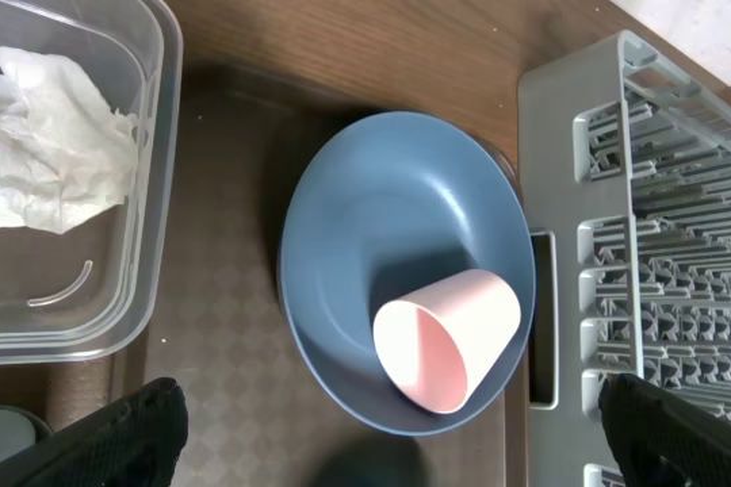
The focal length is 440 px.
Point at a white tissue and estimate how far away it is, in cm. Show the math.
Pixel: (45, 148)
Edge pixels: (46, 56), (46, 229)
Size in the image = 229 - 56 = 173 px
True size ≈ 6.6 cm
Distance from the camera = focal length × true size / size in the image = 440 × 6.6 / 173 = 16.8 cm
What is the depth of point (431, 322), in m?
0.296
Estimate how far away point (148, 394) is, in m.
0.087
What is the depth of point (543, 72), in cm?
41.9
